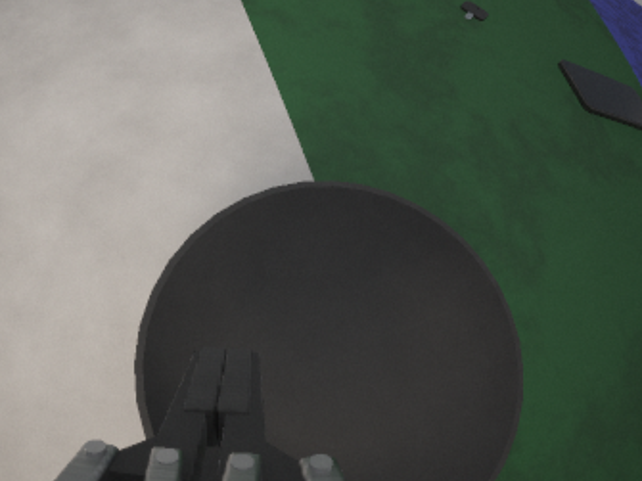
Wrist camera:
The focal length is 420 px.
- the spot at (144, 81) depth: 22.5 centimeters
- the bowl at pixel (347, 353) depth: 17.8 centimeters
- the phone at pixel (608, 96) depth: 35.4 centimeters
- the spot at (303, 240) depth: 18.6 centimeters
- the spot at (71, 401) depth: 14.2 centimeters
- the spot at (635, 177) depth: 31.3 centimeters
